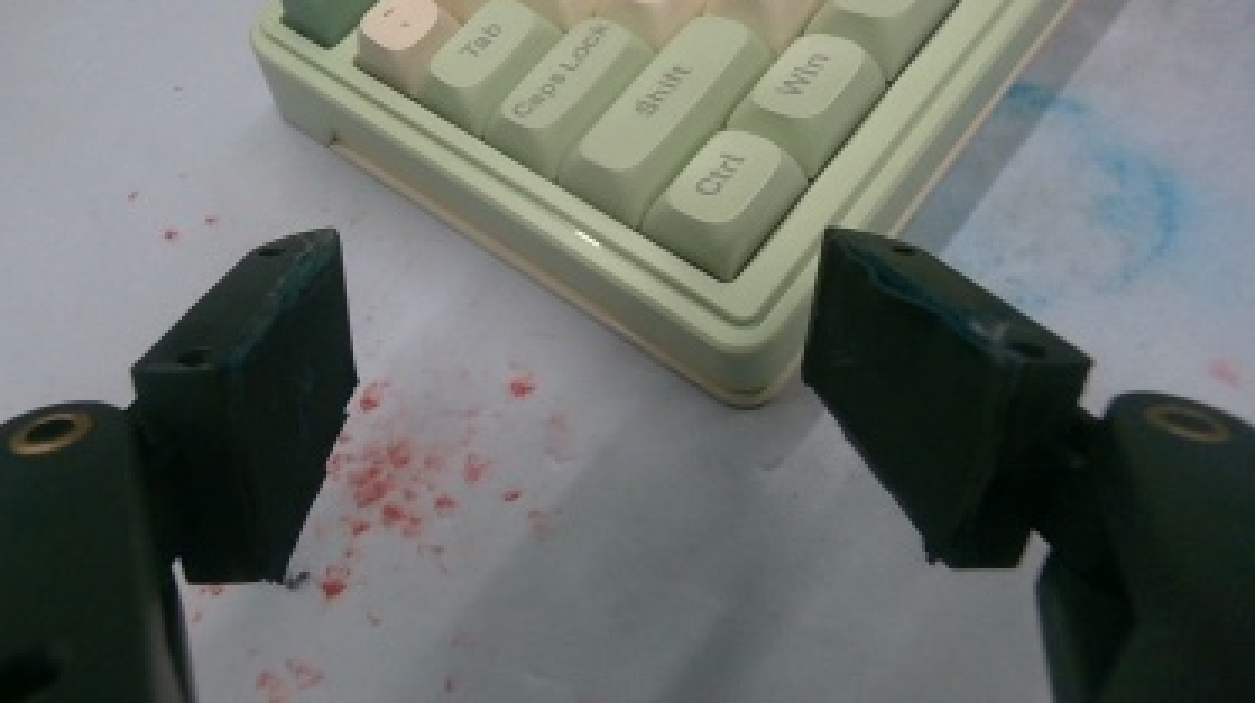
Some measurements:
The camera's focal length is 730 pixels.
Question: Tell me whether the keyboard @ (654, 95) needs to go down or up in the image to reach the Ctrl key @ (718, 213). Return JSON.
Answer: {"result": "down"}

Question: Is the Ctrl key skinnier than 5 cm? Return JSON.
Answer: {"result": true}

